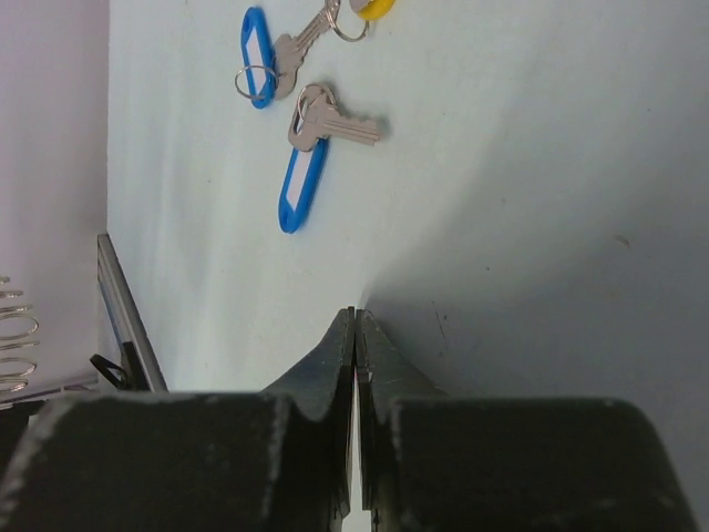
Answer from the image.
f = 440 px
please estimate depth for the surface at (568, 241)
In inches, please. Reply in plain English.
The surface at (568, 241) sits 3.8in from the camera.
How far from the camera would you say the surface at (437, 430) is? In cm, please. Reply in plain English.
The surface at (437, 430) has a depth from the camera of 3.3cm.
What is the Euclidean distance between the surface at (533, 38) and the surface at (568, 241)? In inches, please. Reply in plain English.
The actual distance between the surface at (533, 38) and the surface at (568, 241) is close to 1.9in.
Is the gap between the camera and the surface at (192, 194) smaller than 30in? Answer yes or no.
yes
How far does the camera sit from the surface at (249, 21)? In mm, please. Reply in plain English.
The surface at (249, 21) lies at roughly 199mm from the camera.
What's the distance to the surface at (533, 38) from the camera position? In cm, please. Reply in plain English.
From where the picture was taken, the surface at (533, 38) is about 9.8cm away.
